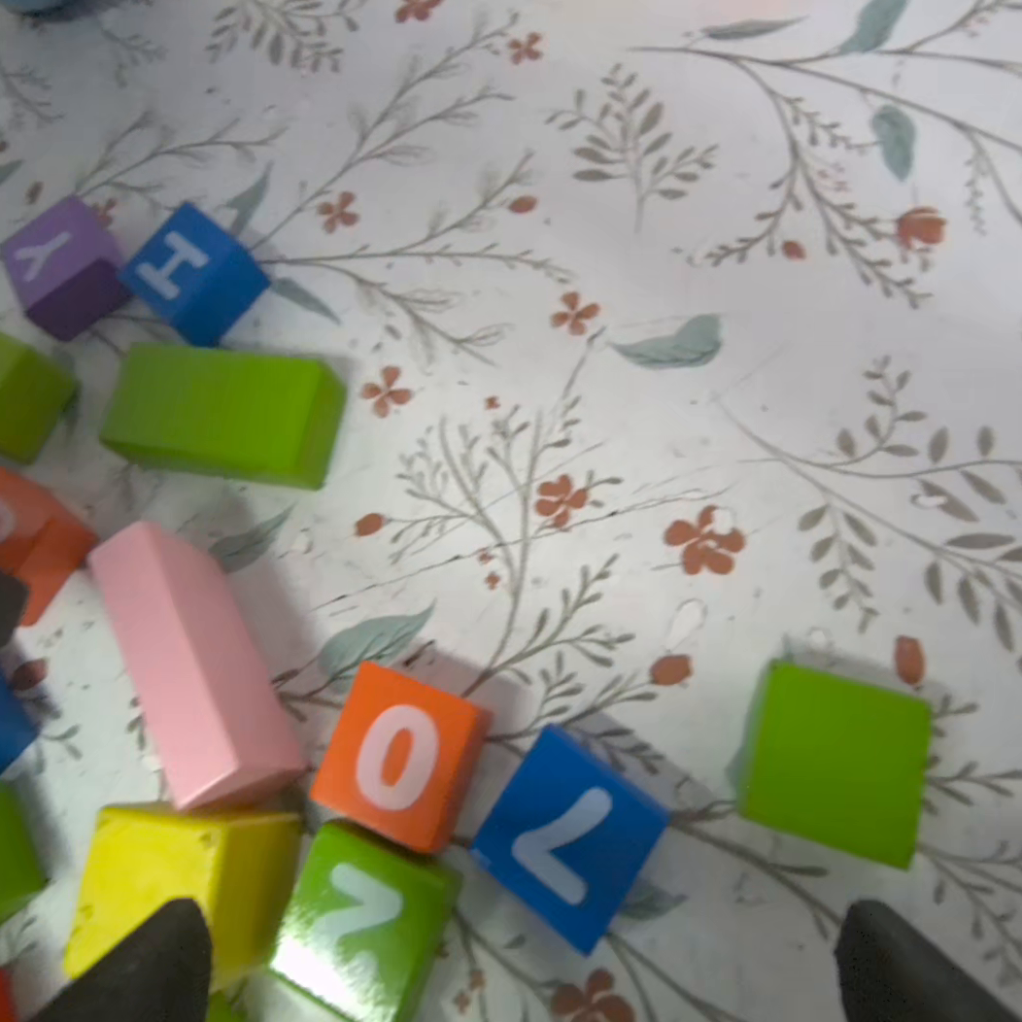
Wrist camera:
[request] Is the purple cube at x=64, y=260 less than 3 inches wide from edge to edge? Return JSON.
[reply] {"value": true}
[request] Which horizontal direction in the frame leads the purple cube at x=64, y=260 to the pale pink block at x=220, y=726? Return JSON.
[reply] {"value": "right"}
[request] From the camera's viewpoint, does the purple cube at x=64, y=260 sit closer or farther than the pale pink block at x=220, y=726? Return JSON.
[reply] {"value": "farther"}
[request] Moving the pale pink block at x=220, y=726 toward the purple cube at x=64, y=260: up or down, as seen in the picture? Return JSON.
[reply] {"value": "up"}
